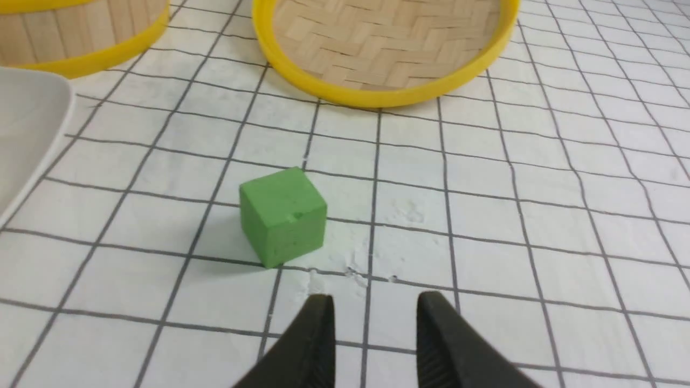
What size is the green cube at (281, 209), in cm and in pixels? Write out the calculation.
Actual size ~ 4.6 cm
Edges: (267, 175), (300, 255)
Size in pixels = sqrt((300 - 267)**2 + (255 - 175)**2) = 87 px
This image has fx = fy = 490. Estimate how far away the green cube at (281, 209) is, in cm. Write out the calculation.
Depth = focal length * actual size / size in pixels = 490 * 4.6 / 87 = 25.9 cm
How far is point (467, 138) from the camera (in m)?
0.368
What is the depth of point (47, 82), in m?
0.308
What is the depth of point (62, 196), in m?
0.275
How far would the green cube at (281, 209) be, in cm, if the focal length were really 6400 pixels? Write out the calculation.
Depth = focal length * actual size / size in pixels = 6400 * 4.6 / 87 = 338.4 cm
